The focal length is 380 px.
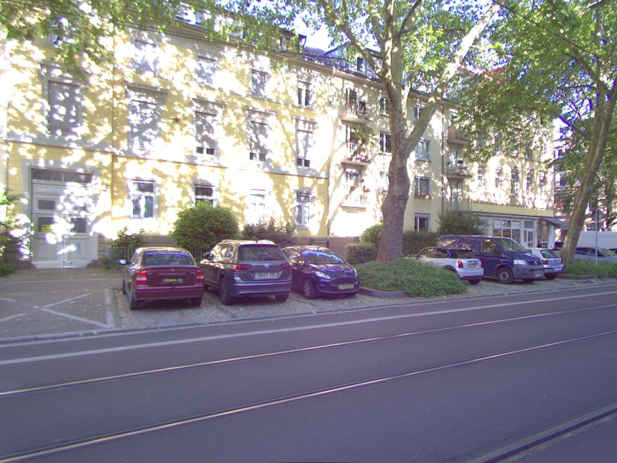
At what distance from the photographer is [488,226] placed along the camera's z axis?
109ft

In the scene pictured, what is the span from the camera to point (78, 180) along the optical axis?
58.5 ft

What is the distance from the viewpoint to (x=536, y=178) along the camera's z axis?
37165 mm

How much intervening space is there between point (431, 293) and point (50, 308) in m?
10.2

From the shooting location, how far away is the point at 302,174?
24160 millimetres

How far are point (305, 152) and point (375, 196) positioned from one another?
609 cm

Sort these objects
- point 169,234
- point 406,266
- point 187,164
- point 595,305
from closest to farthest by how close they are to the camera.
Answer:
point 595,305, point 406,266, point 169,234, point 187,164

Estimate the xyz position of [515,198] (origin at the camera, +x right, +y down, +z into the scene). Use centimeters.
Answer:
(1949, -300, 3530)

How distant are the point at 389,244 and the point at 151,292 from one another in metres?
8.20

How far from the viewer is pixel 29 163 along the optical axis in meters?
16.8

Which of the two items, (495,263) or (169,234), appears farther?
(169,234)

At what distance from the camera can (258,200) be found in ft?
75.3

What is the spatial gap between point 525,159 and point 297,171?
25.1 meters

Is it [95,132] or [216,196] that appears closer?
[95,132]

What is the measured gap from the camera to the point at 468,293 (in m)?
12.1

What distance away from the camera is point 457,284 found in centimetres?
1262

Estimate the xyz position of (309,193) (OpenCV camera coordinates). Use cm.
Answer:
(6, -233, 2458)

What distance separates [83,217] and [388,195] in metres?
14.1

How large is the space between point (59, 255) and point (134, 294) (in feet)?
38.2

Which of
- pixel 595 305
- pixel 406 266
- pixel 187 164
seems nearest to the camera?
pixel 595 305

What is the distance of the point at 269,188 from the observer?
75.4 feet

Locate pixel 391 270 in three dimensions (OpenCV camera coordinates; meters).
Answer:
(2.79, 1.25, 12.57)

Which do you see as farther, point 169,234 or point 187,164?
point 187,164
